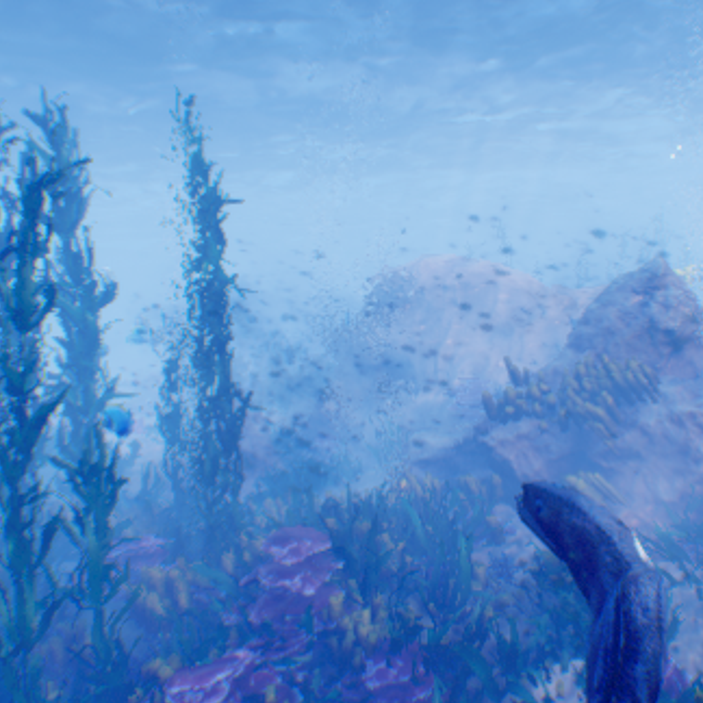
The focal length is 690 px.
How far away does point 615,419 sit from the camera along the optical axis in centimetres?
1051

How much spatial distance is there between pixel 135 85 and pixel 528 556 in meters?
22.6

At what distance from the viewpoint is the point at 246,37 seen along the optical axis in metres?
21.3

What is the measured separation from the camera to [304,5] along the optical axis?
1894 centimetres

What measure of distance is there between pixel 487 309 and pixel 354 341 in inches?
176

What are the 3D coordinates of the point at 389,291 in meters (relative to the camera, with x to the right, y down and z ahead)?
(1.32, -1.96, 21.82)

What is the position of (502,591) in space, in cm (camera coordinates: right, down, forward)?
(217, 330, 988)

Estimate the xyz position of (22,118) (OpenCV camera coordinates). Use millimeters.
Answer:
(-13290, -9766, 29761)

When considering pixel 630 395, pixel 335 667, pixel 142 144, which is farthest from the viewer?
pixel 142 144

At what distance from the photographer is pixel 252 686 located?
25.5 feet

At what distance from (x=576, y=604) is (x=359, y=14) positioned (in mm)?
17191

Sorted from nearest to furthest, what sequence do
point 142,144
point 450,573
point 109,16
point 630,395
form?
point 450,573
point 630,395
point 109,16
point 142,144

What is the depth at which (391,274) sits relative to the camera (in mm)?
22070

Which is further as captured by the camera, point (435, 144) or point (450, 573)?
point (435, 144)

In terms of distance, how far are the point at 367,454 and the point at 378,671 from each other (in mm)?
13038

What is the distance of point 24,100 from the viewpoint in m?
27.4

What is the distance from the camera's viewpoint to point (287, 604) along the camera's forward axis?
8.50m

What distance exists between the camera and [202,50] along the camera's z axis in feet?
73.4

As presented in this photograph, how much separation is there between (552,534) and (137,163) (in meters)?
38.7

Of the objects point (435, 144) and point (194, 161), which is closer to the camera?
point (194, 161)

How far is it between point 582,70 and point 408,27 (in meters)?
8.47

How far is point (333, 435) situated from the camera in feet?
74.1

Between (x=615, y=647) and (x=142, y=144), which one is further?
(x=142, y=144)
